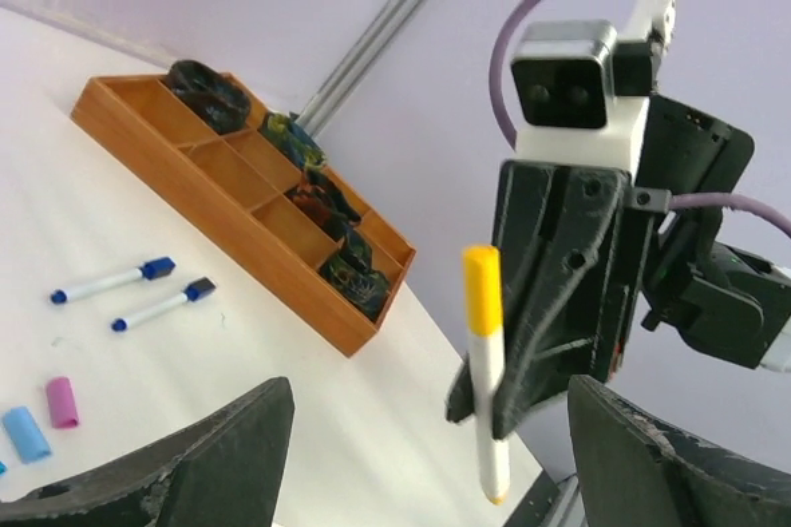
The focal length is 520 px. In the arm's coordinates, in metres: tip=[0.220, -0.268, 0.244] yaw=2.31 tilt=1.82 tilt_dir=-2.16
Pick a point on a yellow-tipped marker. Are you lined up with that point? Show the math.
Yellow-tipped marker: at (483, 284)
Where the gripper would land if it went straight down: below the image
Offset right in the image ≈ 0.005 m
Offset up in the image ≈ 0.040 m
Image right, in the arm's axes = (cos(yaw), sin(yaw)) = (cos(2.31), sin(2.31)) = (-0.674, 0.739)
Image up, in the arm's axes = (-sin(yaw), cos(yaw)) = (-0.739, -0.674)
Move = offset right · image right + offset up · image up = 0.005 · (-0.674, 0.739) + 0.040 · (-0.739, -0.674) = (-0.033, -0.023) m
Target = tip + move = (0.220, -0.268) + (-0.033, -0.023) = (0.187, -0.291) m
Distance to move = √((-0.033)² + (-0.023)²) = 0.040 m
Lined up (within 0.02 m)? 0.040 ≥ 0.02, so no
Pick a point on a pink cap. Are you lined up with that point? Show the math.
Pink cap: at (60, 397)
Where the gripper would land if it went straight down: below the image
Offset right in the image ≈ -0.091 m
Offset up in the image ≈ 0.120 m
Image right, in the arm's axes = (cos(yaw), sin(yaw)) = (cos(2.31), sin(2.31)) = (-0.674, 0.739)
Image up, in the arm's axes = (-sin(yaw), cos(yaw)) = (-0.739, -0.674)
Move = offset right · image right + offset up · image up = -0.091 · (-0.674, 0.739) + 0.120 · (-0.739, -0.674) = (-0.027, -0.148) m
Target = tip + move = (0.220, -0.268) + (-0.027, -0.148) = (0.193, -0.416) m
Distance to move = √((-0.027)² + (-0.148)²) = 0.150 m
Lined up (within 0.02 m)? 0.150 ≥ 0.02, so no
